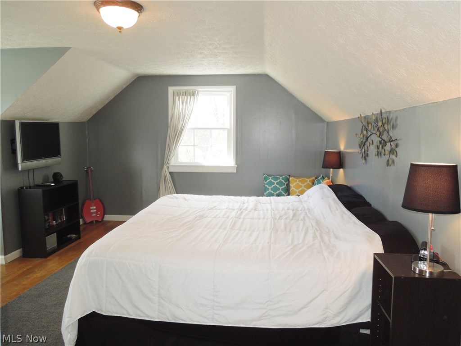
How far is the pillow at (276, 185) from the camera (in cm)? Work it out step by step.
Edge pixels: (263, 185), (289, 185)
Real size ≈ 37.1 cm
Apparent size = 289 − 263 = 26 px
Focal length ≈ 330 px
Distance from the camera = focal length × real size ÷ apparent size = 330 × 37.1 ÷ 26 = 470.9 cm
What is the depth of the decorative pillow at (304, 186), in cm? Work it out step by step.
Edge pixels: (289, 178), (316, 178)
Real size ≈ 39.2 cm
Apparent size = 316 − 289 = 27 px
Distance from the camera = focal length × real size ÷ apparent size = 330 × 39.2 ÷ 27 = 479.1 cm
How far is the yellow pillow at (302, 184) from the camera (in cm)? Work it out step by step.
Edge pixels: (289, 177), (316, 177)
Real size ≈ 39.8 cm
Apparent size = 316 − 289 = 27 px
Distance from the camera = focal length × real size ÷ apparent size = 330 × 39.8 ÷ 27 = 486.4 cm
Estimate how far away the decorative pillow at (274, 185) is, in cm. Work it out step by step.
Edge pixels: (263, 185), (289, 185)
Real size ≈ 37.1 cm
Apparent size = 289 − 263 = 26 px
Distance from the camera = focal length × real size ÷ apparent size = 330 × 37.1 ÷ 26 = 470.9 cm
